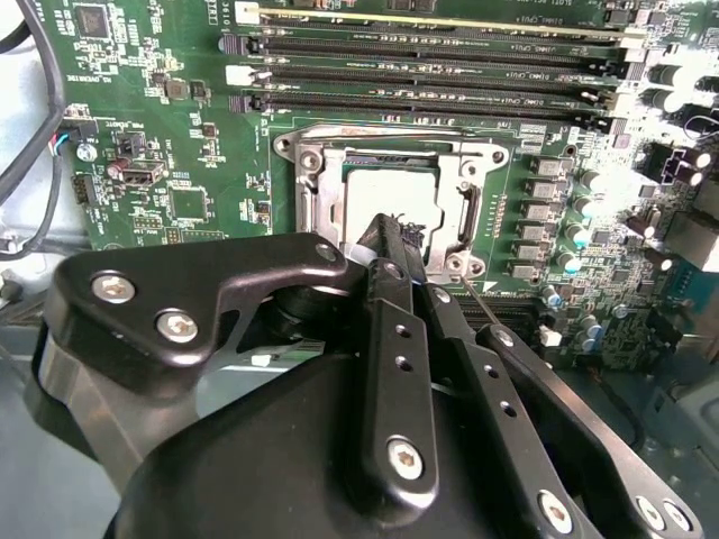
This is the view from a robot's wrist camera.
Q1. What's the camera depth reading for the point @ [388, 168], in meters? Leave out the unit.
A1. 0.193

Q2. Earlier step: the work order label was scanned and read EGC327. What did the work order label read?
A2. EGC327

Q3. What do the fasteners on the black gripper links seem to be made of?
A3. They look like bare, silvery metal.

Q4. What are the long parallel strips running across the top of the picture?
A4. They're memory module slots on the circuit board.

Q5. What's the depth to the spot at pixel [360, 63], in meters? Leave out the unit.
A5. 0.176

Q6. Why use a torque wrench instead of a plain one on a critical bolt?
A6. It lets you tighten the bolt to a set torque so it's neither too loose nor overtightened.

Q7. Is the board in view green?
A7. Yes, the circuit board is green.

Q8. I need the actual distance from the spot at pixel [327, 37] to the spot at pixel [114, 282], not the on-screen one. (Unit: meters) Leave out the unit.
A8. 0.137

